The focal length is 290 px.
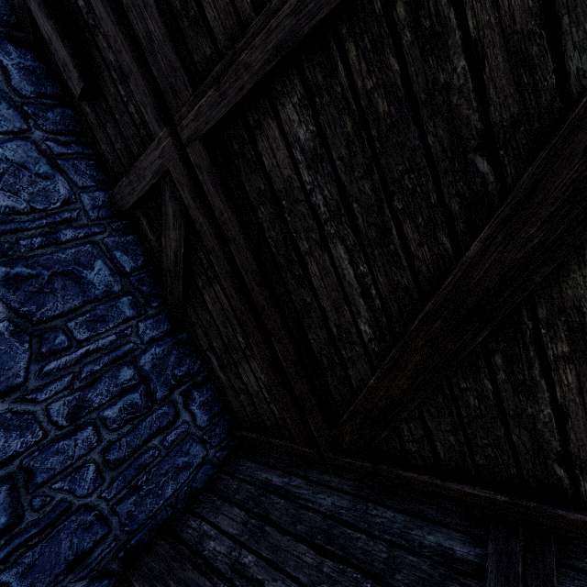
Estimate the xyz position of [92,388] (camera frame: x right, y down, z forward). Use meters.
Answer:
(-1.80, 0.85, 2.63)

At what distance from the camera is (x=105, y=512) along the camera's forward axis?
8.39 feet

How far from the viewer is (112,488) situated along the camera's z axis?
2.62 m

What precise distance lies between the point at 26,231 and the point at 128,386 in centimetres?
161

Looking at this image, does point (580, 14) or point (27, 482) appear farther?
point (27, 482)

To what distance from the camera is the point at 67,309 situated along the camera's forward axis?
2586 millimetres

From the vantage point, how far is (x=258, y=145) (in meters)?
1.81

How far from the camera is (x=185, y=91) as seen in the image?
1868 millimetres

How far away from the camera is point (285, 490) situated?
2717 millimetres

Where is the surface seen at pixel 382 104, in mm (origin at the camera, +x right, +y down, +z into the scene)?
(409, -867, 1344)

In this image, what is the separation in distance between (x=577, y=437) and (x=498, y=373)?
1.44ft

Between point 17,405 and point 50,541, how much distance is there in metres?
1.09

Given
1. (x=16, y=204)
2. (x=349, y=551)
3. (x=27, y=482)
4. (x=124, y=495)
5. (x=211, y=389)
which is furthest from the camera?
(x=211, y=389)

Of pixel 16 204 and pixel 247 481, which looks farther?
pixel 247 481

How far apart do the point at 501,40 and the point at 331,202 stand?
906 mm

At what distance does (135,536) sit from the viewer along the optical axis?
2688mm

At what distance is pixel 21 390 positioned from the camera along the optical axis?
7.52 feet

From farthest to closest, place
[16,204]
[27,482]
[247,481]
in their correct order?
[247,481] > [16,204] > [27,482]

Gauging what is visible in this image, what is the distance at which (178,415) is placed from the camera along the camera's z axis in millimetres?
3145

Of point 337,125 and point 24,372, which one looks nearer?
point 337,125

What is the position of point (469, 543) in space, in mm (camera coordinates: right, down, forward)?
(1082, 1539, 1808)

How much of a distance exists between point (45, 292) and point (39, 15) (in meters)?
2.17

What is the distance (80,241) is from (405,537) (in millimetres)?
3555
